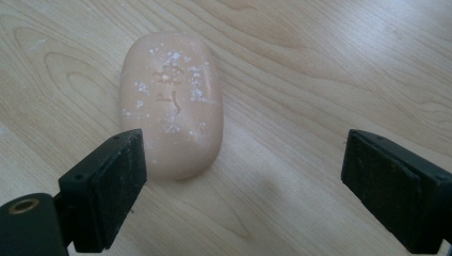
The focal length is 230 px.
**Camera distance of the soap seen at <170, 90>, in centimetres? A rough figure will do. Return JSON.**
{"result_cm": 12}

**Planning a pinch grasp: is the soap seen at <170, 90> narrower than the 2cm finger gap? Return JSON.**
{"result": false}

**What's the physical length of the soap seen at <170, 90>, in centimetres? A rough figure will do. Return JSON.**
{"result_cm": 8}

